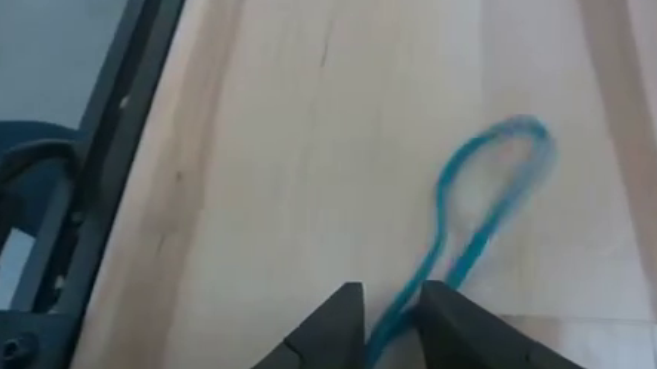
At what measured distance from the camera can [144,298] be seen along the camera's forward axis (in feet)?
0.359

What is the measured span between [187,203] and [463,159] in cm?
6.8

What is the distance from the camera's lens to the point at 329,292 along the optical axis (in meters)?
0.105

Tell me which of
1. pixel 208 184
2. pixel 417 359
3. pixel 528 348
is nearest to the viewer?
pixel 528 348

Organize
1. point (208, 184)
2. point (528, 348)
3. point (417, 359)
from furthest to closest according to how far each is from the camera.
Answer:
point (208, 184) → point (417, 359) → point (528, 348)

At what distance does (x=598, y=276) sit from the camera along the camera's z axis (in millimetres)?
97

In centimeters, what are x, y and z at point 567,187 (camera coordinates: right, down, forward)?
(5.4, 0.1, 10.7)

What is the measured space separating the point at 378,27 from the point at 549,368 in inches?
4.05

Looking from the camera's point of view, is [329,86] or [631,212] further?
[329,86]

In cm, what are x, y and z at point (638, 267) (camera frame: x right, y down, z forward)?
(6.5, 1.7, 9.6)

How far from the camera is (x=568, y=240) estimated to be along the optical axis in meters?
0.102

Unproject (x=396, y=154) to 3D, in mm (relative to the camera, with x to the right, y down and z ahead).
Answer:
(17, -7, 119)

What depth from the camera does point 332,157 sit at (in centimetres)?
12.1

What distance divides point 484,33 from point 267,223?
77 mm

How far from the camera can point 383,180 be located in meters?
0.116

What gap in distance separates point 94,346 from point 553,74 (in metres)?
0.127

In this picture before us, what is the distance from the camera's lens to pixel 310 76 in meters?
0.133

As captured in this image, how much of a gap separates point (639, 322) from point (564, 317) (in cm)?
1.4

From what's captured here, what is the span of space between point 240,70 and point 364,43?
0.035 metres

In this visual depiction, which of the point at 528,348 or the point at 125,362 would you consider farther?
the point at 125,362

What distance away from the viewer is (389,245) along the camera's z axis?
0.356 feet

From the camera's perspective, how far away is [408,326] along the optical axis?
0.328 ft

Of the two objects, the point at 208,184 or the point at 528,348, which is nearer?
the point at 528,348
